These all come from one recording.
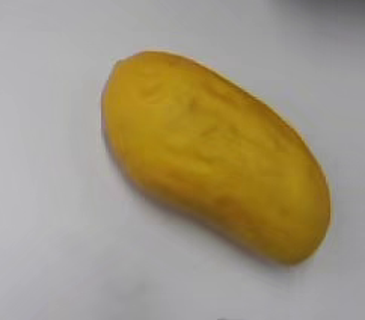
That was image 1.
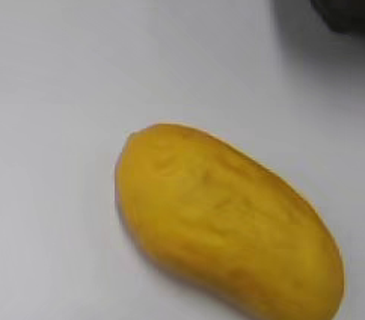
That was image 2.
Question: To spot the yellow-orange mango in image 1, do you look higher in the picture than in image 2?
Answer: Yes.

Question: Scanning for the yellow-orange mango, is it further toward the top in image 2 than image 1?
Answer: No.

